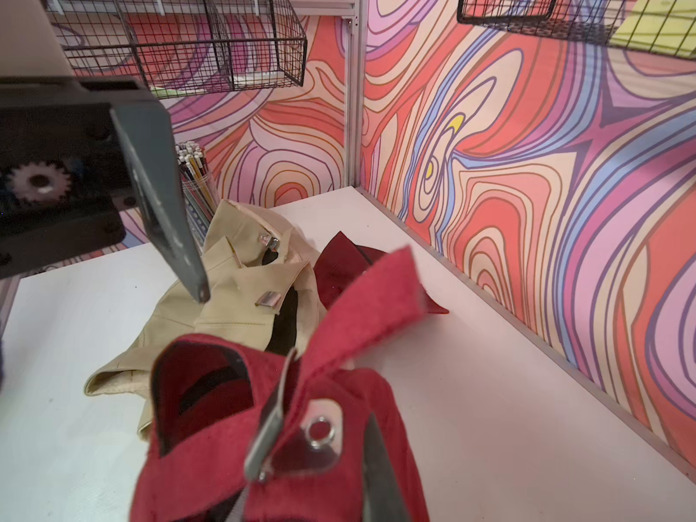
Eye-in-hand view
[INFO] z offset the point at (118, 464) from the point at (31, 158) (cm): 22
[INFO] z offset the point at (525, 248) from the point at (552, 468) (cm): 14
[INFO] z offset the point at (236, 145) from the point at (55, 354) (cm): 23
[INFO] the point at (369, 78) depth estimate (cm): 69
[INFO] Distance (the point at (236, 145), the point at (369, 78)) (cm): 34
